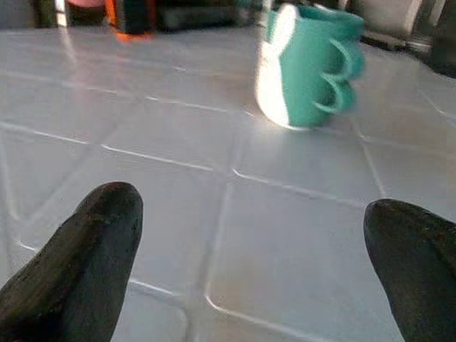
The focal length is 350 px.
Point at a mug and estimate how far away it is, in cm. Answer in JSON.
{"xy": [311, 56], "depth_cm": 26.8}
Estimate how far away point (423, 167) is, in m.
0.277
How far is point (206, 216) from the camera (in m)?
0.210
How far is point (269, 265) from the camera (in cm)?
18.1
